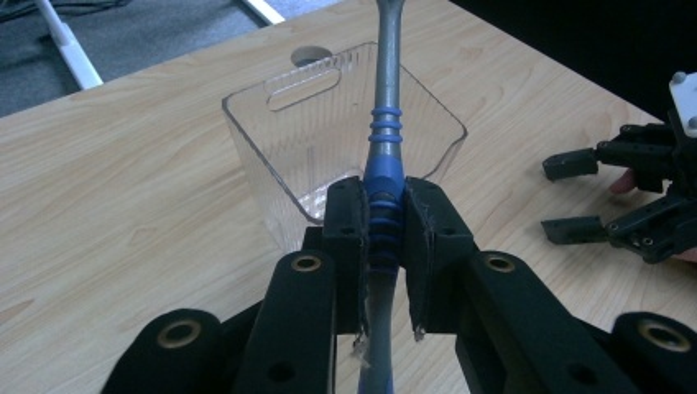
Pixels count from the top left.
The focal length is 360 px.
Is the spot at (71, 142) nearer the camera than the toothbrush at (383, 176) is? Reply YES or NO.
NO

Compute the depth of the spot at (286, 135) in camera coordinates. I need it in centimeters. Leave out the unit.
23.8

Give me the depth of the spot at (92, 324). I need it in centimeters. Leave out the unit.
22.8

Please report the distance between the lens and the spot at (148, 61). I need it in centimeters. Leave out the unit.
136.6

